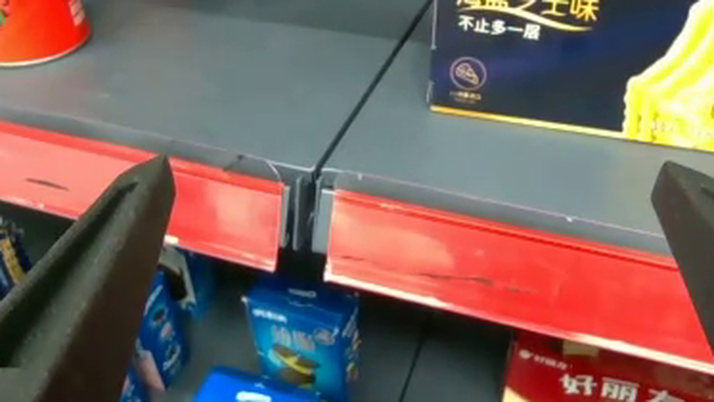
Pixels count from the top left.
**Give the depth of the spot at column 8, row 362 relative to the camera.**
About 7.8 cm from the camera.

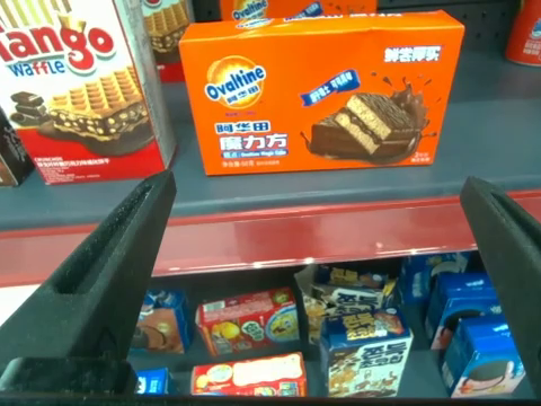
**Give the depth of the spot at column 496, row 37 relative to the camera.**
About 46.9 cm from the camera.

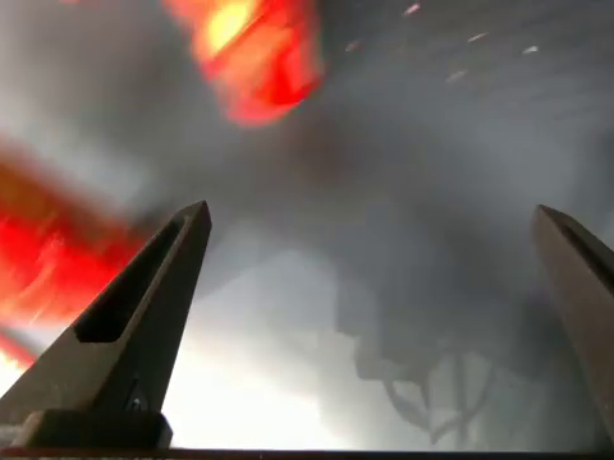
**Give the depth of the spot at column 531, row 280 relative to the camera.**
About 26.0 cm from the camera.

